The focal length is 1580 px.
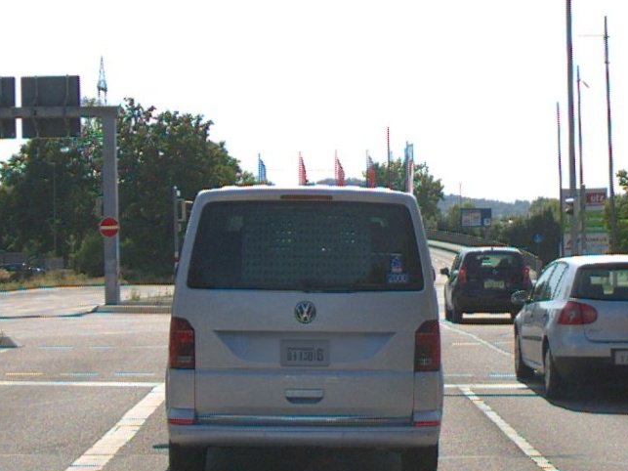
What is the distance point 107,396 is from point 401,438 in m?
7.39

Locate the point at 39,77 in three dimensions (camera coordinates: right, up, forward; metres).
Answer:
(-8.43, 4.62, 48.81)

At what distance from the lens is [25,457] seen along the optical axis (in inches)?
466

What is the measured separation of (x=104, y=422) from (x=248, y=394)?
4836mm

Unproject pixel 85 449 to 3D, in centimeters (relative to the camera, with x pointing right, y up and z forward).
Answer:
(-179, -159, 1239)

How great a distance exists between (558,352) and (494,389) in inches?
47.1

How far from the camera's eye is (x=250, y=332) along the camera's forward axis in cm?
974

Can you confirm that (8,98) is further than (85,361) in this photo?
Yes

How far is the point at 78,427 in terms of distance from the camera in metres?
13.8

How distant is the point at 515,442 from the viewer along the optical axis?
12893 mm

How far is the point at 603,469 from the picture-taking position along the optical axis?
1130 centimetres

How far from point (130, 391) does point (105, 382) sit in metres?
1.20

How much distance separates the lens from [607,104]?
69972mm

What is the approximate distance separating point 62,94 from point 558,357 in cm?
3475

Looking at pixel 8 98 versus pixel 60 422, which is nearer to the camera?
pixel 60 422

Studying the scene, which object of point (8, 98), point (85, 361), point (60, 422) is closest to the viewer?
point (60, 422)

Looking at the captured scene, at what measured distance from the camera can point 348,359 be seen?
32.2ft

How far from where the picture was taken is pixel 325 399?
9.74 m

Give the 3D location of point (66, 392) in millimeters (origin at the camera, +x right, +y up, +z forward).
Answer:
(-2639, -1597, 16927)

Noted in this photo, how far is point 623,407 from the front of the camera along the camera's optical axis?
15.4m

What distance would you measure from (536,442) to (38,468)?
161 inches

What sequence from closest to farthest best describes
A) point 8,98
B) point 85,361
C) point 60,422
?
1. point 60,422
2. point 85,361
3. point 8,98

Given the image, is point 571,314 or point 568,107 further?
point 568,107
